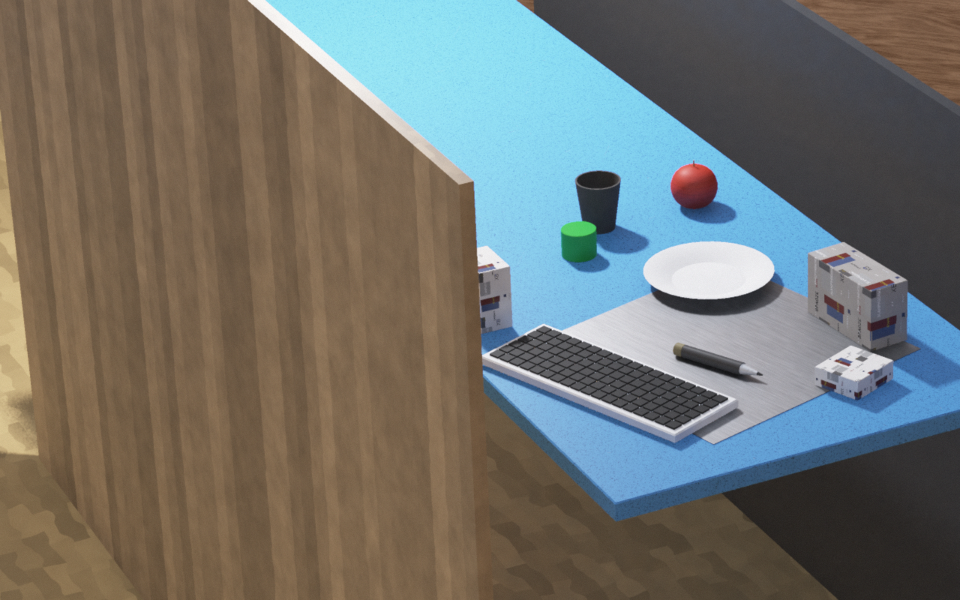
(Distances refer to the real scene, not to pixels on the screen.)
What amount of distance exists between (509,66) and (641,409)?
4.144ft

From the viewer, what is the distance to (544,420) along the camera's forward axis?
15.392 ft

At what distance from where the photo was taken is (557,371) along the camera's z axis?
15.673 ft

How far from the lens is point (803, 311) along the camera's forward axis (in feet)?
16.229

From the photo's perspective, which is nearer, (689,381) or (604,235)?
(689,381)

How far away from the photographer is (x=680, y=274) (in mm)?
5060

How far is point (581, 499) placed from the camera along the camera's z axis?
6.221m

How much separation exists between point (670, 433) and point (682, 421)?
30mm

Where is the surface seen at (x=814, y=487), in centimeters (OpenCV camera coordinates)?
(56.4, 31.5, 586.6)

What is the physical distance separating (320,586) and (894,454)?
1056 mm

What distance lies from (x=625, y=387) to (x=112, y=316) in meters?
1.300

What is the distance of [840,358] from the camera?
4.750m

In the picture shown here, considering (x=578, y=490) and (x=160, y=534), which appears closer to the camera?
(x=160, y=534)

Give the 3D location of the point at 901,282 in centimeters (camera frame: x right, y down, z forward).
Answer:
(58.1, -2.4, 480.8)

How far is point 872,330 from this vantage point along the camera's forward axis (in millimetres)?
4814

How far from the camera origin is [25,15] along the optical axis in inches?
229.54

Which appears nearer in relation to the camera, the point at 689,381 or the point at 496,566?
the point at 689,381
